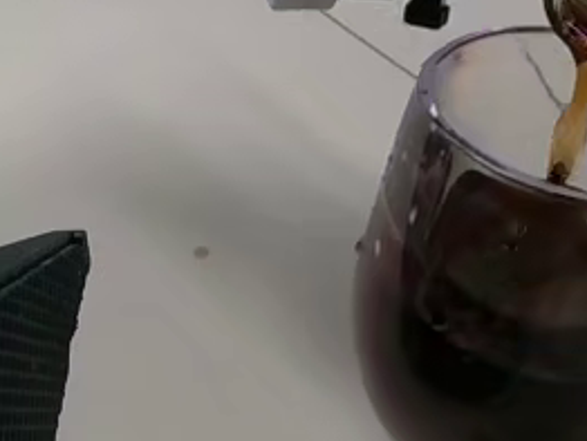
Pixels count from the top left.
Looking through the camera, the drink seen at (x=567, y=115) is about 0.166 m away.
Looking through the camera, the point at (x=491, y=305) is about 0.160 m away.
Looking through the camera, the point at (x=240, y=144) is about 0.435 m away.
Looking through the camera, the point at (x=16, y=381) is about 0.080 m away.
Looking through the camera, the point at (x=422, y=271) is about 0.167 m away.
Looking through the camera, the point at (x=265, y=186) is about 0.408 m away.
